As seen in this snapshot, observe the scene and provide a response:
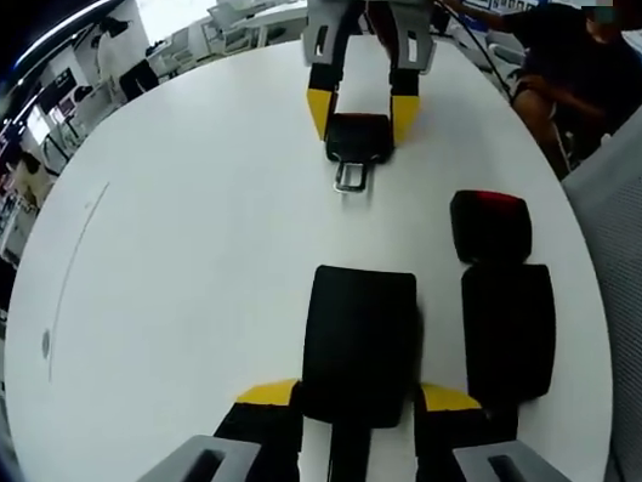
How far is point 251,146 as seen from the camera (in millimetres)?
237

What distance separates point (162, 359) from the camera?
0.14 m

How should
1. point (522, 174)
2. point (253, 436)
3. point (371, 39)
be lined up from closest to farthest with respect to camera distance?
point (253, 436)
point (522, 174)
point (371, 39)

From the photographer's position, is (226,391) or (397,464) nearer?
(397,464)

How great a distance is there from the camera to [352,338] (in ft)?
0.35

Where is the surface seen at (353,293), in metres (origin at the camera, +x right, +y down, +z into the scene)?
(0.015, 0.025, 0.119)

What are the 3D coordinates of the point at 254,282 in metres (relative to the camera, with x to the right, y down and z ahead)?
(-0.044, 0.026, 0.163)

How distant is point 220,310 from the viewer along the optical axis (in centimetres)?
15.6

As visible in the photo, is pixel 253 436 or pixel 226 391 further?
pixel 226 391

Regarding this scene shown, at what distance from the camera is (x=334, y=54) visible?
17.1cm

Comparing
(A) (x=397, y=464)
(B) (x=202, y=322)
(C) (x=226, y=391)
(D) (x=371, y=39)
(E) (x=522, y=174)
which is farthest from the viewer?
(D) (x=371, y=39)

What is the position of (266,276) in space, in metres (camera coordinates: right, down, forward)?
(-0.036, 0.022, 0.164)

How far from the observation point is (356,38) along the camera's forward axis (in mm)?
411

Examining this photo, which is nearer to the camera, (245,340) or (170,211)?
(245,340)

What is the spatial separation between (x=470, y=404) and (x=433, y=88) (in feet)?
1.10

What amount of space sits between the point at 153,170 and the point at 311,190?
21.0 cm

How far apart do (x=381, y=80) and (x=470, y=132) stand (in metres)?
0.14

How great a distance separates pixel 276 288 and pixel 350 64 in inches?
13.56

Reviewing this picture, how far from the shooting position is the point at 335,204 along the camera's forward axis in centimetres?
18.5

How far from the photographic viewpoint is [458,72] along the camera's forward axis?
0.29m

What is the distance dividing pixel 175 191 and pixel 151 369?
0.537 feet

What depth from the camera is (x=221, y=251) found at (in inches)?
7.05

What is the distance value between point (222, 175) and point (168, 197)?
64 mm
